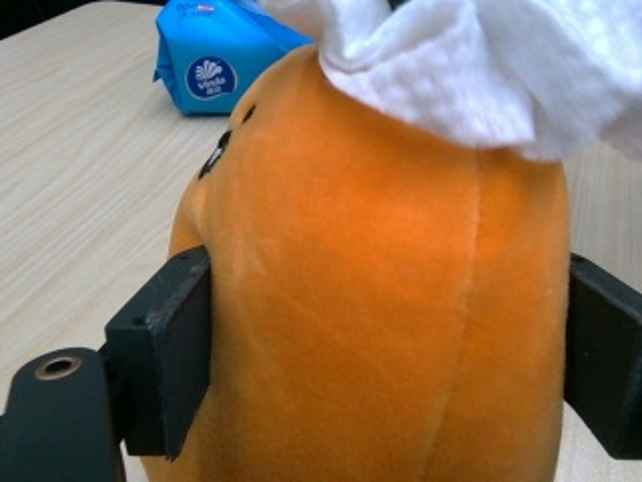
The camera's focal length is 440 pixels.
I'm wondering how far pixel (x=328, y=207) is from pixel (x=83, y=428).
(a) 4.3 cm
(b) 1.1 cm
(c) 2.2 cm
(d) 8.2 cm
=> (a)
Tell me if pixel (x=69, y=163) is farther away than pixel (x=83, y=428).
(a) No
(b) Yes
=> (b)
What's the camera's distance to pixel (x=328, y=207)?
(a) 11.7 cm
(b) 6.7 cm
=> (b)
